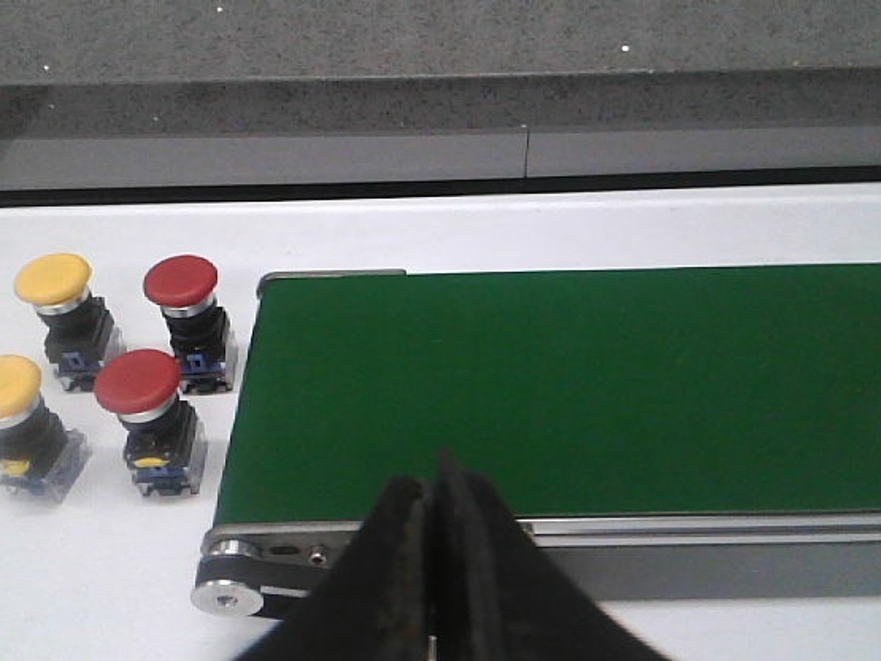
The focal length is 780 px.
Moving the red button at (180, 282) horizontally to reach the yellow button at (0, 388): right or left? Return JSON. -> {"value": "left"}
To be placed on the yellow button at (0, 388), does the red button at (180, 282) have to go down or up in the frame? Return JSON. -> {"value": "down"}
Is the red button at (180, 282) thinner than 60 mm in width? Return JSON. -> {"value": true}
